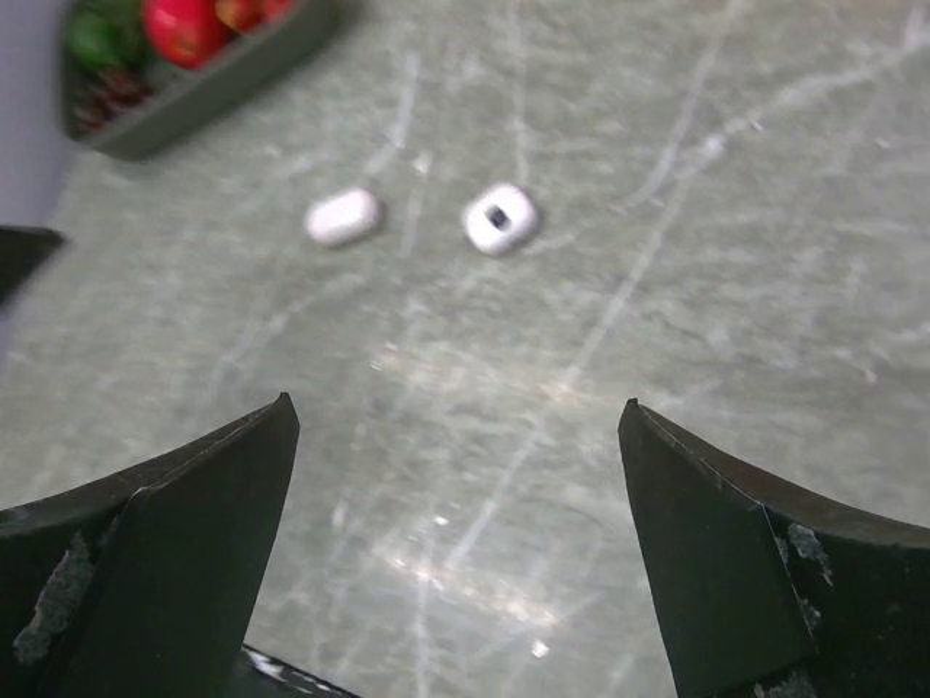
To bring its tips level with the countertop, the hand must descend 0.26 m.
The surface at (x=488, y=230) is 0.02 m above the countertop.
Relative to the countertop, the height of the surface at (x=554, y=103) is 0.00 m.
